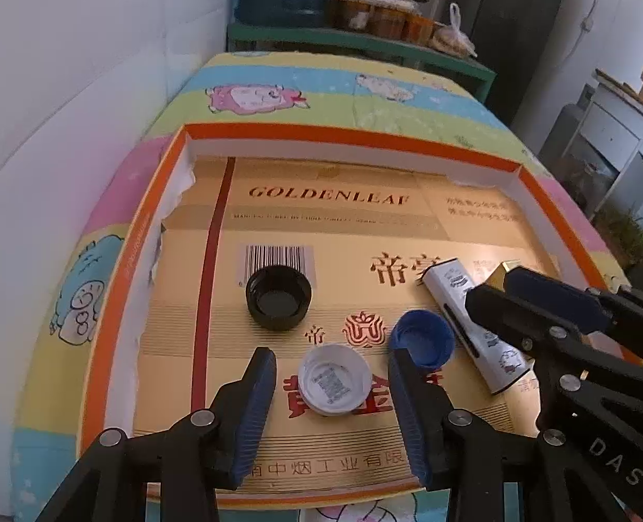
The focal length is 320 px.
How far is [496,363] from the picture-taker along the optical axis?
0.137 meters

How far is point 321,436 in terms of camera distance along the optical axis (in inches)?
4.70

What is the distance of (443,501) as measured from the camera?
10.3 centimetres

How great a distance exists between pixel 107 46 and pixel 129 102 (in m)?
0.071

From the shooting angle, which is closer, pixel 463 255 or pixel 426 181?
pixel 463 255

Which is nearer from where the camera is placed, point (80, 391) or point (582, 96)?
point (80, 391)

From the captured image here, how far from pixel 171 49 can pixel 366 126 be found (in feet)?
0.902

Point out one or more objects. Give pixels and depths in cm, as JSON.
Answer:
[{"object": "white cap", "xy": [335, 380], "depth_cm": 13.1}, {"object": "blue cap", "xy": [423, 338], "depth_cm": 14.9}, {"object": "orange-rimmed tray", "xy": [340, 134], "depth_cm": 23.2}, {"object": "black cap", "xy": [279, 295], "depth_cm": 15.3}]

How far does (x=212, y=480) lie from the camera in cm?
6.0

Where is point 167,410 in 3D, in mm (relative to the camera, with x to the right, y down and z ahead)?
(-66, 63, 116)

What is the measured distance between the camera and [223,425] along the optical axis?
2.92 inches

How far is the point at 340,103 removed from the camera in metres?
0.355

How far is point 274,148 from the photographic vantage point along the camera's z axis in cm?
23.4

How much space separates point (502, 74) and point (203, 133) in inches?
84.05

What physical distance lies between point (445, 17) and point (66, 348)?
230.8cm

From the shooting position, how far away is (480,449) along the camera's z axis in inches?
2.39

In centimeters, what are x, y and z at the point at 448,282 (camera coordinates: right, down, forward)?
(6.9, 1.1, 16.6)

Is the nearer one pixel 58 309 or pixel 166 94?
pixel 58 309
